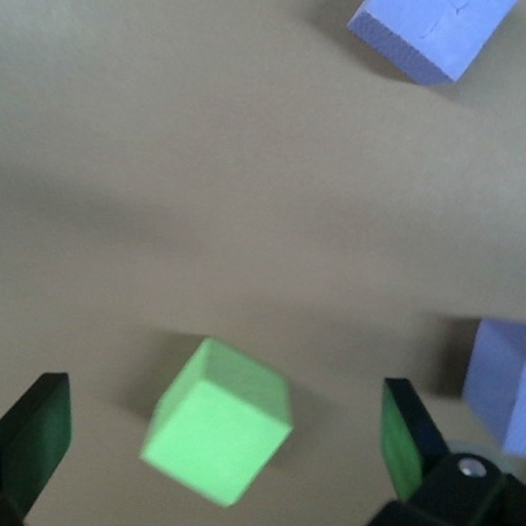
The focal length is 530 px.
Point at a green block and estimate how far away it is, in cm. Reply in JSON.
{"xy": [221, 422], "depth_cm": 29.3}
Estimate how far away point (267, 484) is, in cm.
36.7
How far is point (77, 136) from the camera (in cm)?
32.5
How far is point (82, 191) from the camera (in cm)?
33.1
